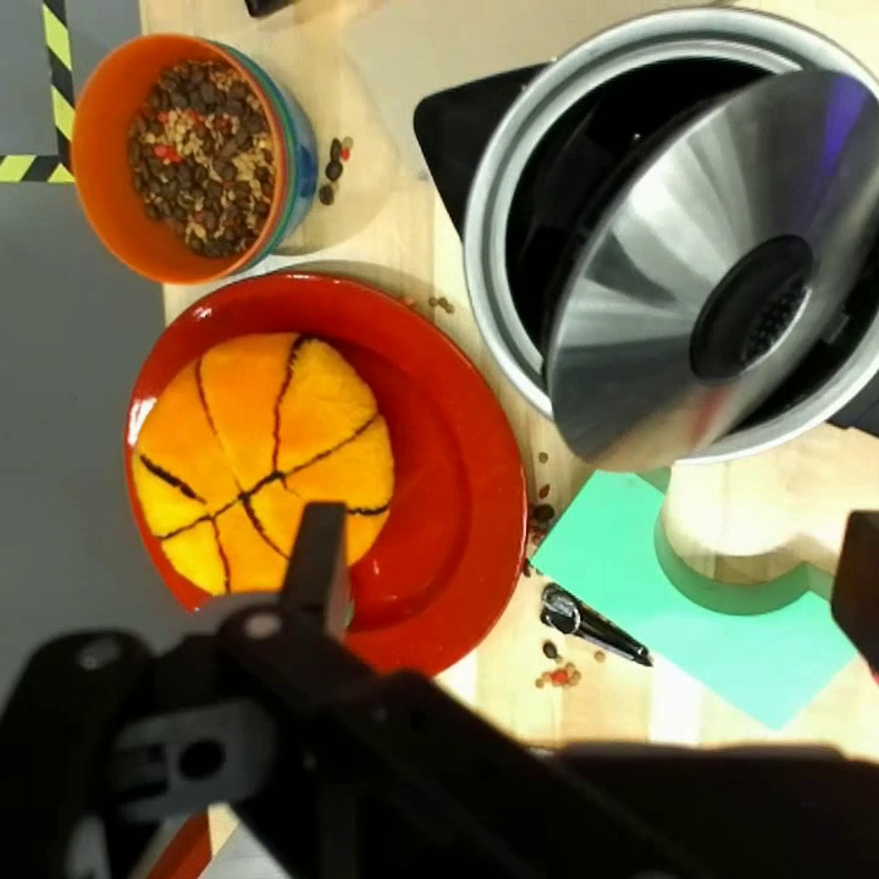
* **the orange bowl - width:** 12 cm
* **the red plate @ (453, 490) → the orange bowl @ (111, 159) length:** 26 cm
